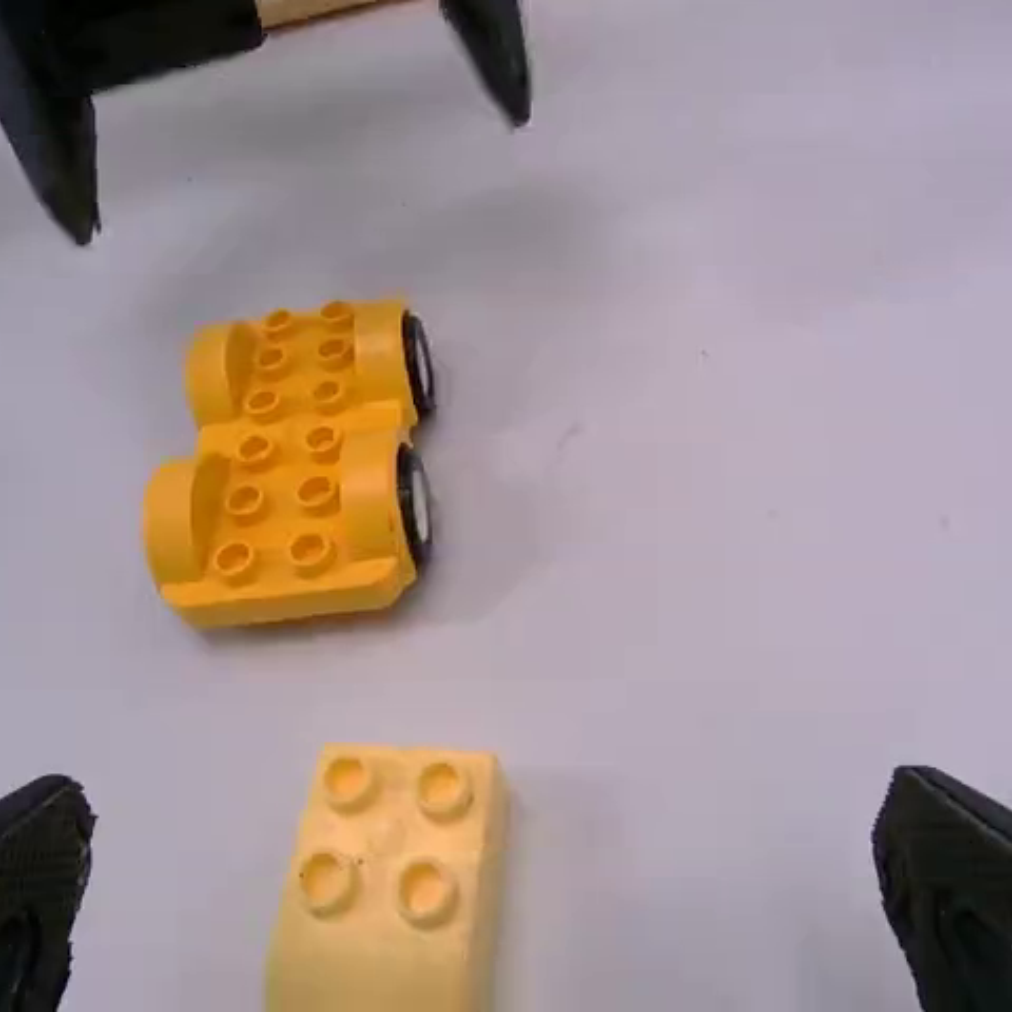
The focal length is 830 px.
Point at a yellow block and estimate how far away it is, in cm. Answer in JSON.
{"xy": [422, 833], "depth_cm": 13.7}
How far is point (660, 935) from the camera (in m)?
0.14
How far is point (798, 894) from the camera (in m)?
0.14
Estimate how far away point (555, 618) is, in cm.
18.4
